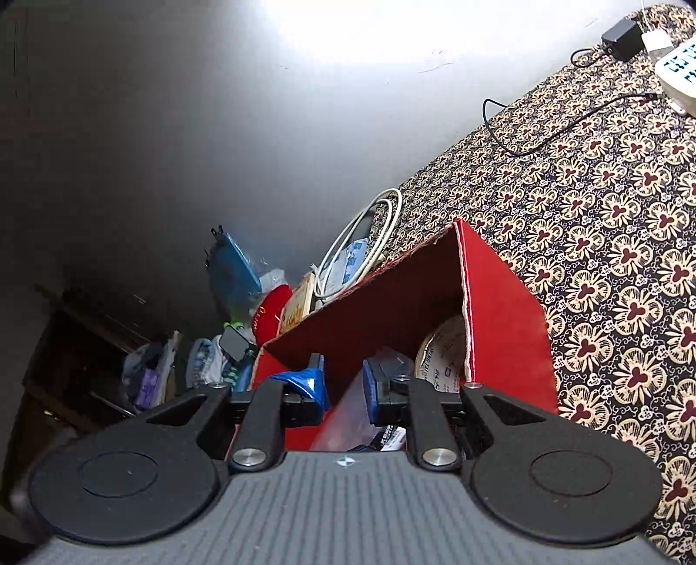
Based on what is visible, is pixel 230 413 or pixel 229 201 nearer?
pixel 230 413

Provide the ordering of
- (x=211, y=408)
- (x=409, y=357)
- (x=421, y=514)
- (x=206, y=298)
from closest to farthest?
(x=421, y=514)
(x=211, y=408)
(x=409, y=357)
(x=206, y=298)

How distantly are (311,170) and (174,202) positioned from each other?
453 mm

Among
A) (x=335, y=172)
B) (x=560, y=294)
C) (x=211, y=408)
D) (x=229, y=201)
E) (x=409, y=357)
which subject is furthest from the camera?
(x=229, y=201)

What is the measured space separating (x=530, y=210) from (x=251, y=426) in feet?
1.12

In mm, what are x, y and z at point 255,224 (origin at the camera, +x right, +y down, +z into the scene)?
(-241, -155, 822)

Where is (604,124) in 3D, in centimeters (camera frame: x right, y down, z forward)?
(28.9, -17.9, 24.6)

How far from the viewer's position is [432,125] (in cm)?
51.3

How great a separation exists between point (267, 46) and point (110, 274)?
4.744 ft

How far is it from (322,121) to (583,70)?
18.52 inches

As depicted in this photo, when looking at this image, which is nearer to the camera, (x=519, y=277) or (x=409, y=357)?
(x=519, y=277)

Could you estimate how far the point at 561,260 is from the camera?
0.25 metres

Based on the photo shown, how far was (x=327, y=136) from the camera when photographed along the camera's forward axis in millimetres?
585

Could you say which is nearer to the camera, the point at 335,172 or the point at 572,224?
the point at 572,224

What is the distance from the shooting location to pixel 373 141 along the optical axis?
1.877ft

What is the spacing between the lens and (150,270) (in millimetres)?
1180

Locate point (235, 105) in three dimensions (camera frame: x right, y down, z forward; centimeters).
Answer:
(-22.8, -36.1, 56.0)

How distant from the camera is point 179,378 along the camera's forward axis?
775 millimetres

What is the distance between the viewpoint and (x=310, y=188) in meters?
0.70

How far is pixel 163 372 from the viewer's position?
1032 millimetres

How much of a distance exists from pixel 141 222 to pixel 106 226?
0.27 meters

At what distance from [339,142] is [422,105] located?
0.586 feet

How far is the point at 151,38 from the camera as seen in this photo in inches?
17.02
